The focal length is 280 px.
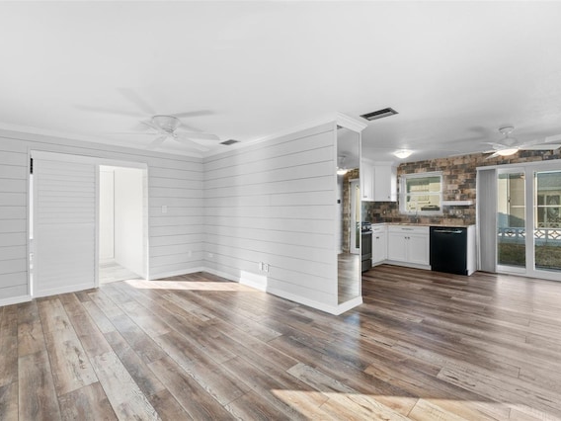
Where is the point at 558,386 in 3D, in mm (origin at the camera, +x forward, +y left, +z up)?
(2116, -2119, -1344)

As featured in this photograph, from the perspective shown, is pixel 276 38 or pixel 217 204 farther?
pixel 217 204

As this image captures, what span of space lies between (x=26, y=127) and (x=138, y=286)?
2.88m

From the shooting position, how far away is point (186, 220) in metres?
5.73

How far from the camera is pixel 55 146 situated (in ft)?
14.1

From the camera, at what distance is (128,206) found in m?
6.00

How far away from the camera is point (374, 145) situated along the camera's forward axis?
517 centimetres

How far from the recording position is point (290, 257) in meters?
4.08

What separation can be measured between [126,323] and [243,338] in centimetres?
147

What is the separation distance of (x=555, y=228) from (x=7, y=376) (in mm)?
7990

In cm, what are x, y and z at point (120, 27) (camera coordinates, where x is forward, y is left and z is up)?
(183, 105, 121)

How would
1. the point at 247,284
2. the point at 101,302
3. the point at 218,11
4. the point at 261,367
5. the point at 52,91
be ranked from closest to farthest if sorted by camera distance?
1. the point at 218,11
2. the point at 261,367
3. the point at 52,91
4. the point at 101,302
5. the point at 247,284

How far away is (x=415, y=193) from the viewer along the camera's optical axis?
272 inches

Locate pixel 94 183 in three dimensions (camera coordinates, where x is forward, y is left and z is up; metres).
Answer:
(4.76, 3.19, 0.47)

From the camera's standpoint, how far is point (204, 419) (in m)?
1.79

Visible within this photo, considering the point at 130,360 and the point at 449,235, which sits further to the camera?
the point at 449,235

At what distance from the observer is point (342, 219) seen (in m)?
3.66

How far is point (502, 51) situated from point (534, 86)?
98cm

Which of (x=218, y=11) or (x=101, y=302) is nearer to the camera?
(x=218, y=11)

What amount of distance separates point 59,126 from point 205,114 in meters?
2.34

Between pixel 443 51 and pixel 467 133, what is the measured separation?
2.88 metres

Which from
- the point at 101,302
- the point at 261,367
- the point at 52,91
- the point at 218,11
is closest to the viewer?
the point at 218,11

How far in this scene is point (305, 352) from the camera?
2611mm
